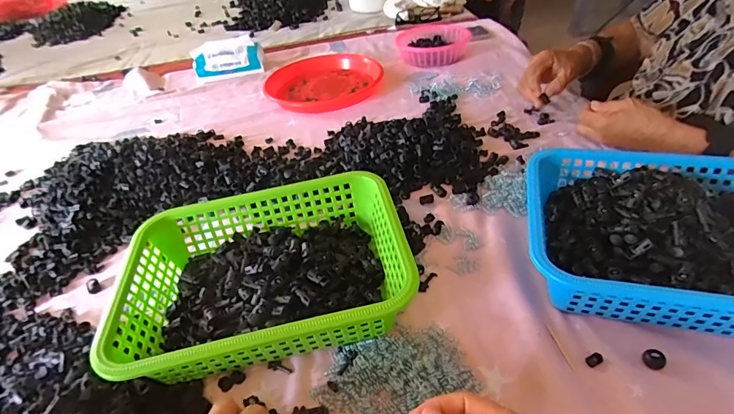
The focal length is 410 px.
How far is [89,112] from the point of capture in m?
0.933

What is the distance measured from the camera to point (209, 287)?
466mm

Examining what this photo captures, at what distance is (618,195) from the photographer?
0.457 metres

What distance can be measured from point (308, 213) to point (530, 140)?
39.0 cm

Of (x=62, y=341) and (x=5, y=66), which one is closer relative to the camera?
(x=62, y=341)

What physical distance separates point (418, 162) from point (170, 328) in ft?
1.288

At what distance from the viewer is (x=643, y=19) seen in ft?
2.537

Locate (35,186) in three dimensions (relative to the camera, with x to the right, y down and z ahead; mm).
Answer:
(-578, -36, 715)

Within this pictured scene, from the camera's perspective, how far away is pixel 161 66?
111.9 cm

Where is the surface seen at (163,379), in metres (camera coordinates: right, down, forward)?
(-0.193, 0.163, 0.388)

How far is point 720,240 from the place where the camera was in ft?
1.338

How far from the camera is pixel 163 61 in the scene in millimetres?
1168

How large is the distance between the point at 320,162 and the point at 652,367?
0.488m

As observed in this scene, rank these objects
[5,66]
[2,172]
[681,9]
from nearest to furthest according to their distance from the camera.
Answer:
[681,9], [2,172], [5,66]

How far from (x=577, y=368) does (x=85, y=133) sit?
0.970 metres

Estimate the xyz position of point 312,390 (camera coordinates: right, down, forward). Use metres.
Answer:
(-0.051, 0.174, 0.389)

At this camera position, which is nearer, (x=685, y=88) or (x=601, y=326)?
(x=601, y=326)

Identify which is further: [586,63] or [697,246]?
[586,63]

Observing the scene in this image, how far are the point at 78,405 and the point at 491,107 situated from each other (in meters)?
0.729

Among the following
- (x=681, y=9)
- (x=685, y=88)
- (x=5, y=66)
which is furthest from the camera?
(x=5, y=66)

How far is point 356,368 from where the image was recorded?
1.283 ft

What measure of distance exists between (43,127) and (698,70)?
1.213 metres

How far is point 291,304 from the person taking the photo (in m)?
0.420
